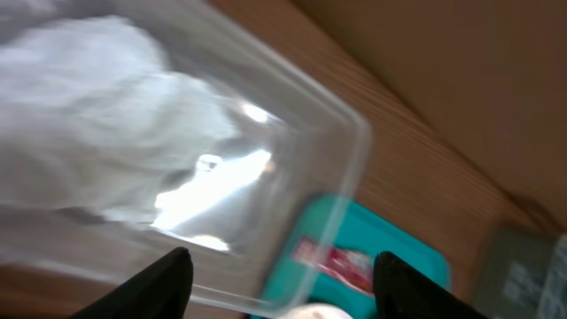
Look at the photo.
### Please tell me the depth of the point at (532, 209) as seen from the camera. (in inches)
21.3 in

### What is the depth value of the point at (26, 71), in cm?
21.8 cm

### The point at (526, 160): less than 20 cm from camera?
no

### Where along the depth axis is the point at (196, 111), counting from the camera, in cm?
26.8 cm

